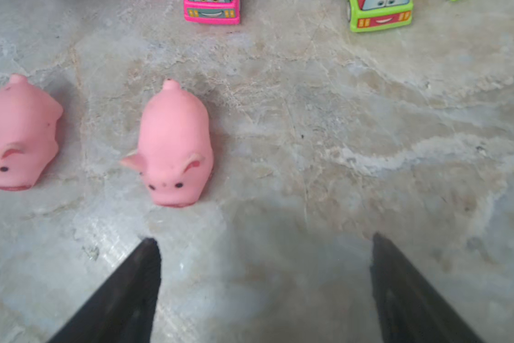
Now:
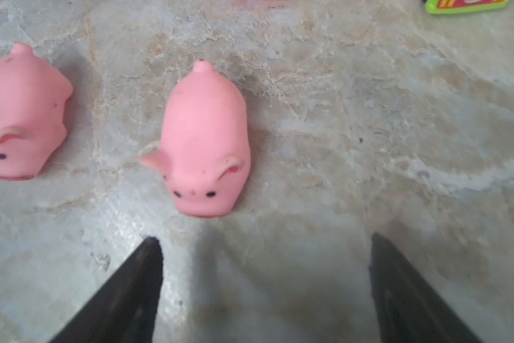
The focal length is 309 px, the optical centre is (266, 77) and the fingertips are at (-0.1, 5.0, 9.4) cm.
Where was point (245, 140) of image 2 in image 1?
[208, 141]
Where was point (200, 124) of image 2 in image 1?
[168, 130]
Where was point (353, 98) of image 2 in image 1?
[296, 103]
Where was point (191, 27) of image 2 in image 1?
[163, 52]
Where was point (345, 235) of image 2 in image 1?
[291, 213]
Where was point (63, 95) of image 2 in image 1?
[55, 115]
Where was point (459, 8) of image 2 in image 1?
[375, 26]
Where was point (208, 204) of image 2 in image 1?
[178, 194]
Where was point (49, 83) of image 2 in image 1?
[43, 105]
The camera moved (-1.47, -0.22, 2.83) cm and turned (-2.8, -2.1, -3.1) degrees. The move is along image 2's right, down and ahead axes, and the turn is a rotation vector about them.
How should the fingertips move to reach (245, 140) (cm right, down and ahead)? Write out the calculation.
Match in image 1: (208, 141)
Lens distortion: small
Without the rotation = (208, 141) rotated by (2.8, 2.1, 3.1) degrees = (217, 122)
Parallax in x = 217 - 245 = -28 px
Pixels from centre = 217 - 266 = -49 px
Depth = (focal length × move right - pixels from centre × move ahead) / parallax = (309 × (-1.47) - (-49) × 2.83) / (-28) = (-454.23 - (-138.67)) / (-28) = -315.56 / (-28) = 11.3 cm
Right of the camera ≈ -0.7 cm
Down from the camera ≈ 2.1 cm
From the fingertips = (right, down, depth) - fingertips = (-0.7, 2.1, 11.3) - (-0.1, 5.0, 9.4) = (-0.6, -2.9, 1.9) cm
Between the fingers? no
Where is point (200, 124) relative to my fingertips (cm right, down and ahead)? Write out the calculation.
Match in image 1: (168, 130)
Lens distortion: small
Without the rotation = (168, 130) rotated by (2.8, 2.1, 3.1) degrees = (179, 109)
Parallax in x = 179 - 200 = -21 px
Pixels from centre = 179 - 266 = -87 px
Depth = (focal length × move right - pixels from centre × move ahead) / parallax = (309 × (-1.47) - (-87) × 2.83) / (-21) = (-454.23 - (-246.21)) / (-21) = -208.02 / (-21) = 9.9 cm
Right of the camera = (x - centre x) × depth / focal length = (200 - 266) × 9.9 / 309 = -2.1 cm
Down from the camera = (y - centre y) × depth / focal length = (124 - 77) × 9.9 / 309 = 1.5 cm
From the fingertips = (right, down, depth) - fingertips = (-2.1, 1.5, 9.9) - (-0.1, 5.0, 9.4) = (-2.0, -3.5, 0.5) cm
Between the fingers? no
